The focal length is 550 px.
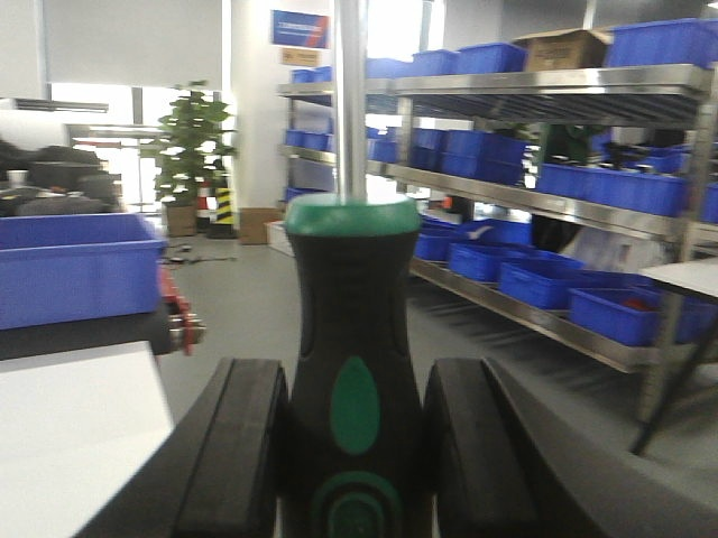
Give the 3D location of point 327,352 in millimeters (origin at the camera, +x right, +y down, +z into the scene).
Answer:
(-6, 19, 102)

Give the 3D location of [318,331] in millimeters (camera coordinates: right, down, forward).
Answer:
(-8, 15, 104)

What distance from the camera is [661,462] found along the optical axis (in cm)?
200.2

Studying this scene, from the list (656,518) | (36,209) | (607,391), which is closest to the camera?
(656,518)

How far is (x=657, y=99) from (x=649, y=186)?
1.464ft

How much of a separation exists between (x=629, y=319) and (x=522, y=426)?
230.6 centimetres

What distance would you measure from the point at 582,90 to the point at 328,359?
93.57 inches

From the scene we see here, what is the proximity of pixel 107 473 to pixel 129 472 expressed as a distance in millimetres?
78

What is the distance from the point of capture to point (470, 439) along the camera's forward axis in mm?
88

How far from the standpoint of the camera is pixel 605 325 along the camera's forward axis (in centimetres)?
223.9

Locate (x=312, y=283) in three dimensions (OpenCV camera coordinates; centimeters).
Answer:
(-0.9, 0.6, 10.5)

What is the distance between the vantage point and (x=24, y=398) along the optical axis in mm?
979

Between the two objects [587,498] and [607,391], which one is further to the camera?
[607,391]

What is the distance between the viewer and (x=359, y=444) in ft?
0.325

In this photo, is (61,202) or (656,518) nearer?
(656,518)

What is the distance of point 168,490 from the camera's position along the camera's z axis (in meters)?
0.074

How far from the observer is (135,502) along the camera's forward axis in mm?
71

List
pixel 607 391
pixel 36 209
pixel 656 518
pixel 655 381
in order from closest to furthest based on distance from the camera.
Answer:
pixel 656 518, pixel 36 209, pixel 655 381, pixel 607 391

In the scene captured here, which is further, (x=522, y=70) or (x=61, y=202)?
(x=522, y=70)

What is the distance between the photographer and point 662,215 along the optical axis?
6.656 feet

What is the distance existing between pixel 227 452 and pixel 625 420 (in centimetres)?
253.0

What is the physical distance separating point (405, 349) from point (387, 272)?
0.62 inches

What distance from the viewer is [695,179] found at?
1.991 metres
